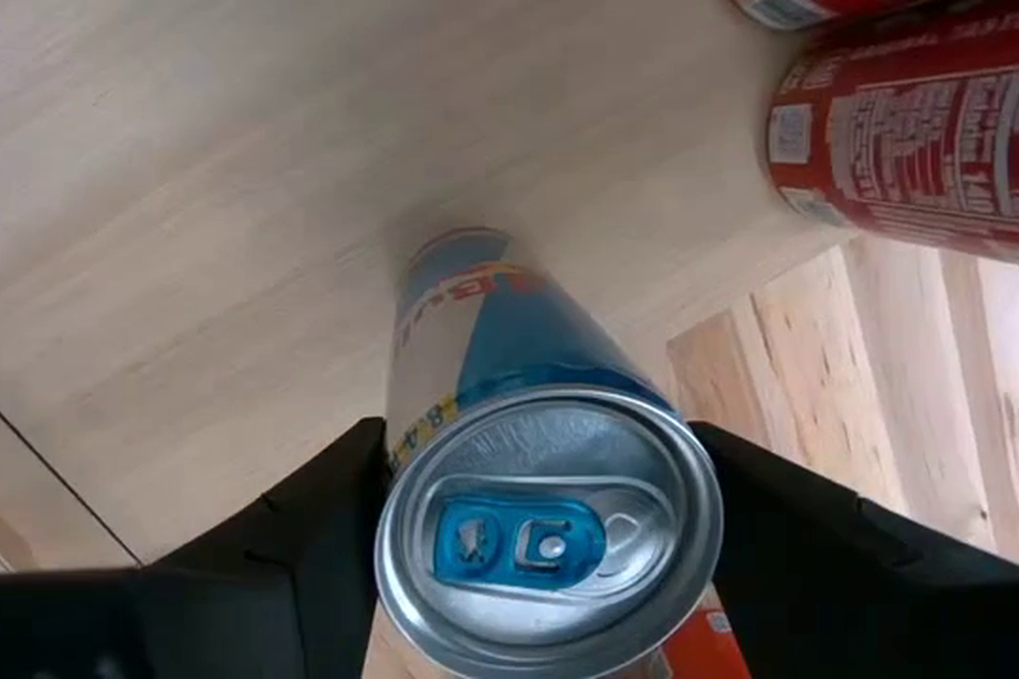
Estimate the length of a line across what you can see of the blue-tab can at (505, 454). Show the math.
True span ≈ 4.6 cm
Edge pixels: (390, 445), (712, 472)
Span in the image = √((712 - 390)² + (472 - 445)²) = 323 px
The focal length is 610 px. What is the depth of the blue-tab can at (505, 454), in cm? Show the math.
Depth = focal length × true span / span in the image = 610 × 4.6 / 323 = 8.7 cm
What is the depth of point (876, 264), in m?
0.279
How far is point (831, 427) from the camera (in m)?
0.303
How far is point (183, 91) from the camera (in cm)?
18.6
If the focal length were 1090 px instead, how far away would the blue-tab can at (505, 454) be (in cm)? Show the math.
Depth = focal length × true span / span in the image = 1090 × 4.6 / 323 = 15.5 cm
